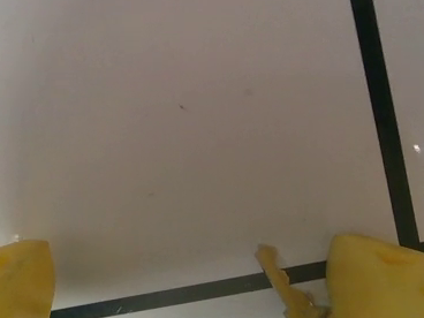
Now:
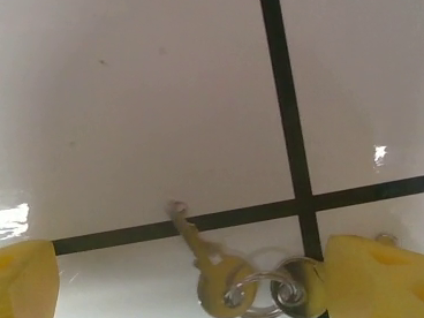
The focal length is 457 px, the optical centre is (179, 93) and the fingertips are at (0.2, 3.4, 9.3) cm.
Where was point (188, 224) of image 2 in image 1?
[279, 271]
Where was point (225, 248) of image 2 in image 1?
[320, 299]
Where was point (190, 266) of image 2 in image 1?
out of view
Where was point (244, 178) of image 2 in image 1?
[342, 223]
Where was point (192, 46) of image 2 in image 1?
[281, 85]
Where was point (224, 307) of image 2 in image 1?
out of view
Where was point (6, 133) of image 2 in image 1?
[77, 183]
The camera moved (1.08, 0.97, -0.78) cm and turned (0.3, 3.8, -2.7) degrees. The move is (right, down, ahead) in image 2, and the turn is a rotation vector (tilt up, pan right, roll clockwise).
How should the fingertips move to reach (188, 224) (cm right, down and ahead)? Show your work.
Match in image 1: (279, 271)
Lens distortion: small
With the camera's turn undone = (279, 271) rotated by (-0.3, -3.8, 2.7) degrees = (239, 275)
Shift in x = 239 - 188 = 51 px
Pixels from centre = 239 - 179 = 60 px
Depth = (focal length · move right - pixels from centre · move ahead) / shift = (457 · 1.08 - 60 · (-0.78)) / 51 = (493.56 - (-46.8)) / 51 = 540.36 / 51 = 10.6 cm
Right of the camera = (x - centre x) · depth / focal length = (188 - 179) · 10.6 / 457 = 0.2 cm
Down from the camera = (y - centre y) · depth / focal length = (224 - 93) · 10.6 / 457 = 3.0 cm
Offset = (right, down, depth) - fingertips = (0.2, 3.0, 10.6) - (0.2, 3.4, 9.3) = (0.0, -0.4, 1.3) cm
Between the fingers? maybe
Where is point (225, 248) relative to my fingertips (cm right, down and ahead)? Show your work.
Match in image 1: (320, 299)
Lens distortion: small
With the camera's turn undone = (320, 299) rotated by (-0.3, -3.8, 2.7) degrees = (278, 304)
Shift in y = 304 - 248 = 56 px
Pixels from centre = 304 - 93 = 211 px
Depth = (focal length · move down - pixels from centre · move ahead) / shift = (457 · 0.97 - 211 · (-0.78)) / 56 = (443.29 - (-164.58)) / 56 = 607.87 / 56 = 10.9 cm
Right of the camera = (x - centre x) · depth / focal length = (225 - 179) · 10.9 / 457 = 1.1 cm
Down from the camera = (y - centre y) · depth / focal length = (248 - 93) · 10.9 / 457 = 3.7 cm
Offset = (right, down, depth) - fingertips = (1.1, 3.7, 10.9) - (0.2, 3.4, 9.3) = (0.9, 0.3, 1.6) cm
Between the fingers? maybe
